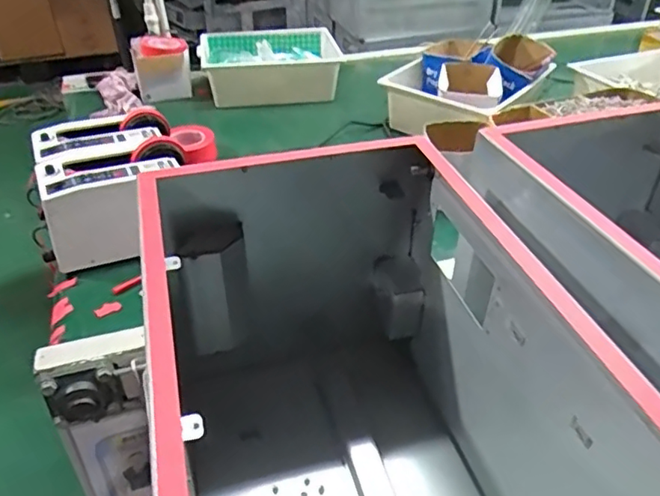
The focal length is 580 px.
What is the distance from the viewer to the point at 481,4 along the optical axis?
2064 millimetres

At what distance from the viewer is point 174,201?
0.583 m

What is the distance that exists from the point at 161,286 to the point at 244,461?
35.0 cm

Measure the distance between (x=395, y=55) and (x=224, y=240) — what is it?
4.459 feet

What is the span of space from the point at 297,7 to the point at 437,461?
8.183 ft

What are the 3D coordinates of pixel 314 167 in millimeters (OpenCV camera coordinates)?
(-17, -87, 632)

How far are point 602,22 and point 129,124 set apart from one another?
2024 mm

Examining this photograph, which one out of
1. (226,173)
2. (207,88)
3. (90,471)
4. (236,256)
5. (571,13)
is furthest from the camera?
(571,13)

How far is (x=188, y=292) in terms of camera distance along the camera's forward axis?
635mm

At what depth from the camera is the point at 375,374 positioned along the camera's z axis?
0.781 metres

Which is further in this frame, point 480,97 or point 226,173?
point 480,97

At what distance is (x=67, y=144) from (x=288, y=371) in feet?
1.863

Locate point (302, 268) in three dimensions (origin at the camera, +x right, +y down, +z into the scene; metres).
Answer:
(-0.035, 0.026, 0.743)

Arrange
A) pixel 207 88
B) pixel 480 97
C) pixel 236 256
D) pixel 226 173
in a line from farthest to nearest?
pixel 207 88 → pixel 480 97 → pixel 236 256 → pixel 226 173

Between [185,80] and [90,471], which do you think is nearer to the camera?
[90,471]

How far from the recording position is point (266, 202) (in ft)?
2.111

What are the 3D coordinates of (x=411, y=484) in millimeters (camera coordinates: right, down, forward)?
(94, 273, 675)

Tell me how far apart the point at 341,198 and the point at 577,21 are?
2.035 metres

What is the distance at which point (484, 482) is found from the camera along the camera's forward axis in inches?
24.06

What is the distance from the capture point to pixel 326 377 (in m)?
0.779

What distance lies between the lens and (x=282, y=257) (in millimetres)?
720

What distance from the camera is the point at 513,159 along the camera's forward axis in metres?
0.588

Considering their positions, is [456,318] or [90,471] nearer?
[456,318]
